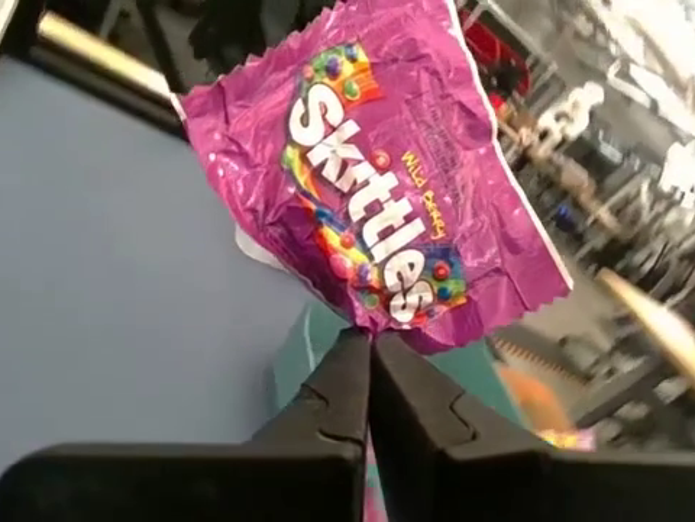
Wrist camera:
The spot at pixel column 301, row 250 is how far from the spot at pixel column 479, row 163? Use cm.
~4.4 cm

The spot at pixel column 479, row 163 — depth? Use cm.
~10.6 cm

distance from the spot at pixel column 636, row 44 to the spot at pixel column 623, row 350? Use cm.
~261.7 cm

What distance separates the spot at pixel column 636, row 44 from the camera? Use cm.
~413.9 cm

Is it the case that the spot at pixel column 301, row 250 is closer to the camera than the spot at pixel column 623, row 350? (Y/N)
Y

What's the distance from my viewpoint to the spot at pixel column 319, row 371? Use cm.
~8.0 cm

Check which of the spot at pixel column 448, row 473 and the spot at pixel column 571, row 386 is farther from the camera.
the spot at pixel column 571, row 386

